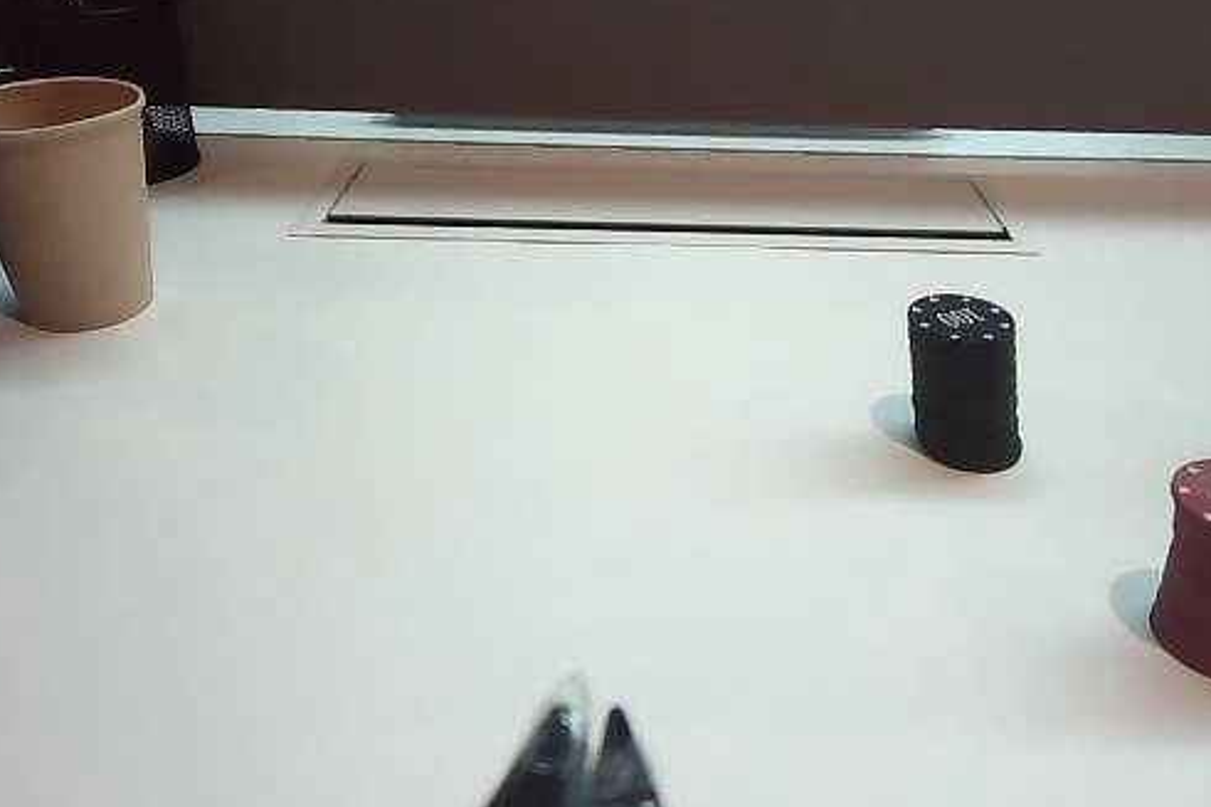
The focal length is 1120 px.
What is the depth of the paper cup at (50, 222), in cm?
49.4
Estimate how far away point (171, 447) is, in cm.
41.7
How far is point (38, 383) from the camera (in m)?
0.454
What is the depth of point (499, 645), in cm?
33.1
